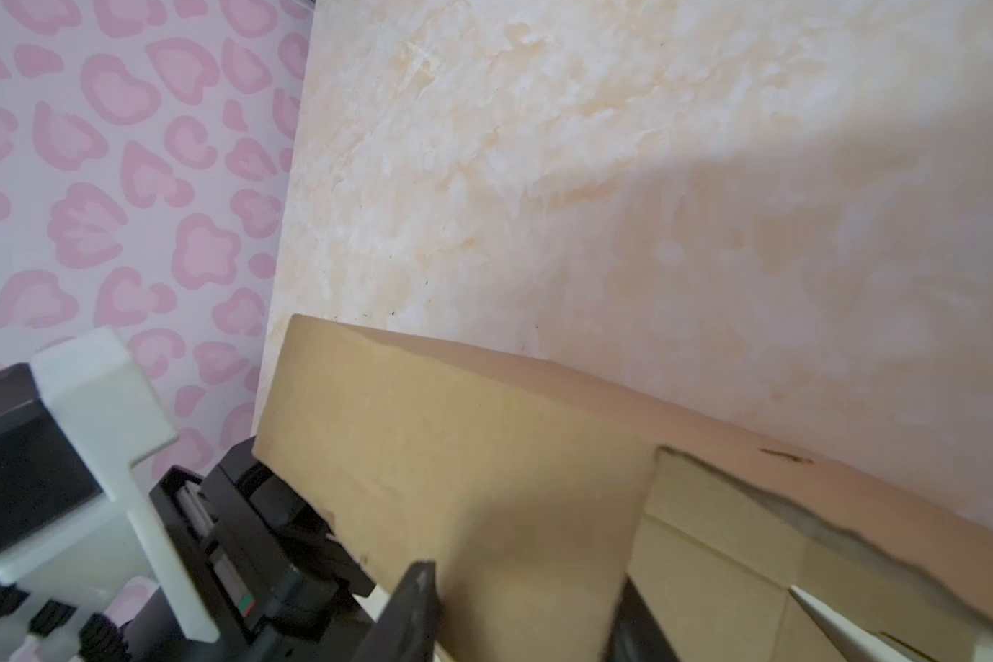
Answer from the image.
How far apart are the jaw tips and the box located at [479, 460]? Tell me briefly.
Answer: 2.4 cm.
